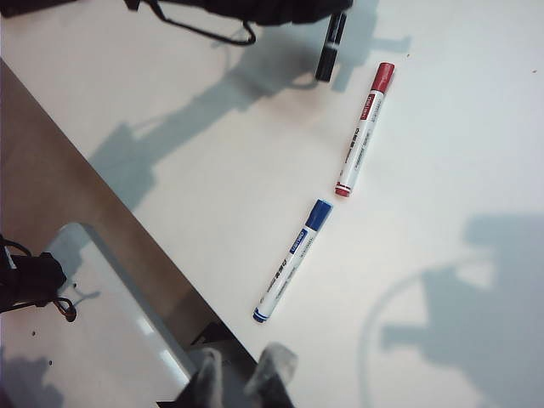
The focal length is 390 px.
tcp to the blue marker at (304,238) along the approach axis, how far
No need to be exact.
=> 262 millimetres
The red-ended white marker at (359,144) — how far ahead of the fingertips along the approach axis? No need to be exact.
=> 311 millimetres
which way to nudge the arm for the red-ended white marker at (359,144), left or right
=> Right
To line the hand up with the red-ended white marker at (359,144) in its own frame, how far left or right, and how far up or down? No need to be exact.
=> 88 millimetres right, 75 millimetres down
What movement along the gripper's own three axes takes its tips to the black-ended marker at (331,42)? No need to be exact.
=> 55 millimetres right, 18 millimetres up, 339 millimetres forward
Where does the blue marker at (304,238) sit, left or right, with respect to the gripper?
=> Right
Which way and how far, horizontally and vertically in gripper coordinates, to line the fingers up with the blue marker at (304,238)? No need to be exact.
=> 32 millimetres right, 160 millimetres down
